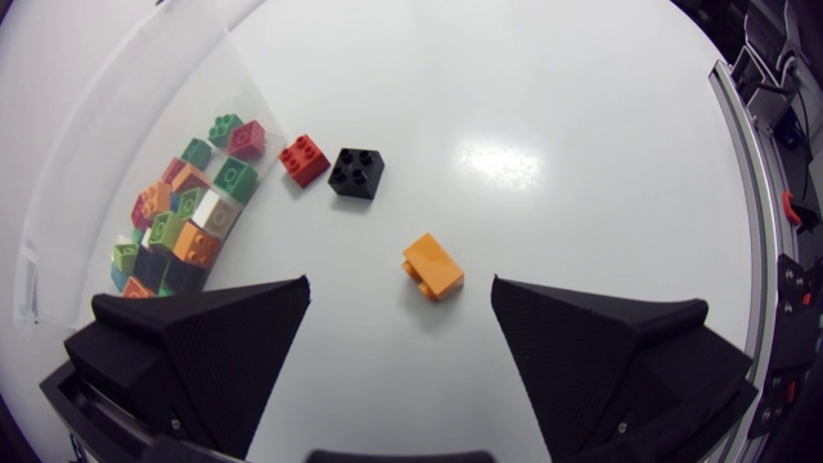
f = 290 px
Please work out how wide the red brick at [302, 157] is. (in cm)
The real width of the red brick at [302, 157] is roughly 3.2 centimeters.
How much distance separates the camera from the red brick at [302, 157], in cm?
In camera coordinates, the red brick at [302, 157] has a depth of 22.4 centimeters.
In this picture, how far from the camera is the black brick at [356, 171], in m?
The black brick at [356, 171] is at a depth of 0.205 meters.
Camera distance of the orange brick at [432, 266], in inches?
Looking through the camera, the orange brick at [432, 266] is about 6.1 inches away.
